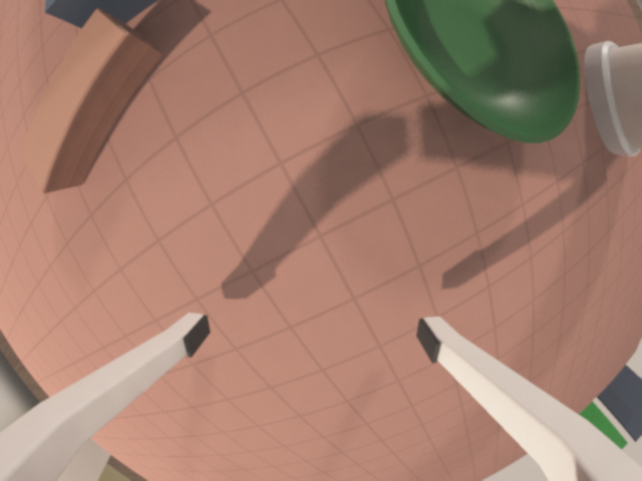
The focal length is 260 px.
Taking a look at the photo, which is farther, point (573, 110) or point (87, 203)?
point (87, 203)

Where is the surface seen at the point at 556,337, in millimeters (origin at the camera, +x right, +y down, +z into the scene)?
(199, 82, 146)

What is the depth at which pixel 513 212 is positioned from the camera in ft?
0.371

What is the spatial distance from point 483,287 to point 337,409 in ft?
0.392

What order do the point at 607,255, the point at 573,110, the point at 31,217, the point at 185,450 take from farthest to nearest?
the point at 185,450 > the point at 607,255 > the point at 31,217 > the point at 573,110

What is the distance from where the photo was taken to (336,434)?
6.25 inches

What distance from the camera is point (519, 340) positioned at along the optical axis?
141mm

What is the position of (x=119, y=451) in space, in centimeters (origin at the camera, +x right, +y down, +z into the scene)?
(-26.6, 28.0, 18.9)

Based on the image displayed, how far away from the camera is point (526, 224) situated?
0.115 metres

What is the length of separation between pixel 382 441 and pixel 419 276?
15.5 cm

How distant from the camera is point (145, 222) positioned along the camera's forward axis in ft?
0.353

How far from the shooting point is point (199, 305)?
121mm

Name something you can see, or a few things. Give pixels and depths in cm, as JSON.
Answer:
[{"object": "bowl", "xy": [495, 61], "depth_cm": 8.6}, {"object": "block", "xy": [85, 100], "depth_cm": 6.3}]

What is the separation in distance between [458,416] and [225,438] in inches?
7.66

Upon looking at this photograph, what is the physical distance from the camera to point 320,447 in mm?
165

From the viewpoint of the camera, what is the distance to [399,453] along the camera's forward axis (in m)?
0.176

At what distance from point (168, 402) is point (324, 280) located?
158mm

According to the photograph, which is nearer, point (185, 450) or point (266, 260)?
point (266, 260)
